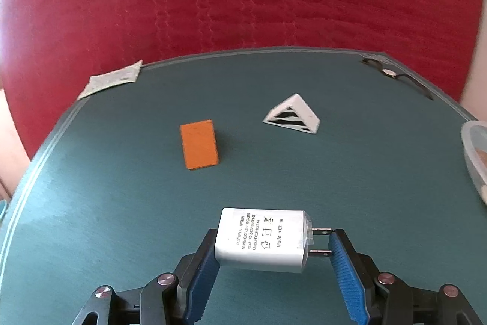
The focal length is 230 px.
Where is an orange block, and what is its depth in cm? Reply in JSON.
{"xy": [200, 152], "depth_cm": 19.5}
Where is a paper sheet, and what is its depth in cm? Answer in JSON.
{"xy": [98, 82], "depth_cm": 35.1}
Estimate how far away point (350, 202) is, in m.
0.176
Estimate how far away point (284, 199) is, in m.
0.176
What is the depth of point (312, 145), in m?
0.225
